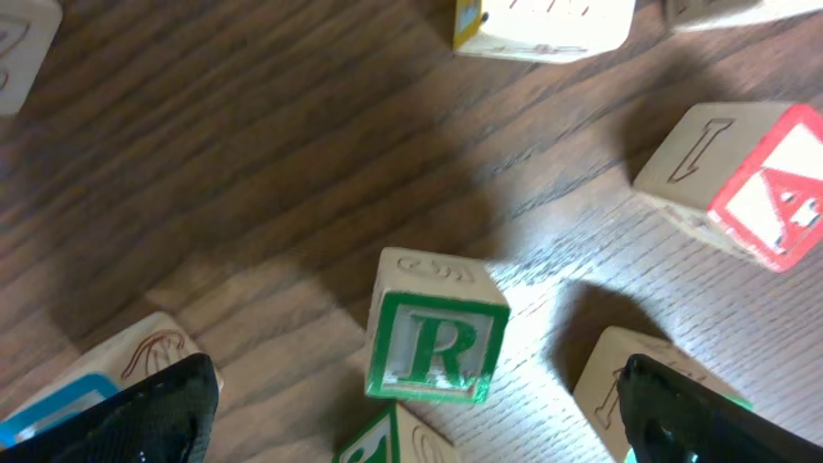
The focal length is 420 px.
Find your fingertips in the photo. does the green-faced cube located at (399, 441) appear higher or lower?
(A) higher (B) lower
B
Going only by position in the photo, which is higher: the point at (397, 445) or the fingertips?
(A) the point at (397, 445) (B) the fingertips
B
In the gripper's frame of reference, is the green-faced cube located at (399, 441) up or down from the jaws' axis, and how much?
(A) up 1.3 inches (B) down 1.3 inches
B
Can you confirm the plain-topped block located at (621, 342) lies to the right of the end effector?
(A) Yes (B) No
A
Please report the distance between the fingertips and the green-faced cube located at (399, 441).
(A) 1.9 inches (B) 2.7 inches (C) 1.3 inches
C
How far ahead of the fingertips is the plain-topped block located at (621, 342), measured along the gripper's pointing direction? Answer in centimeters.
2.9 centimeters
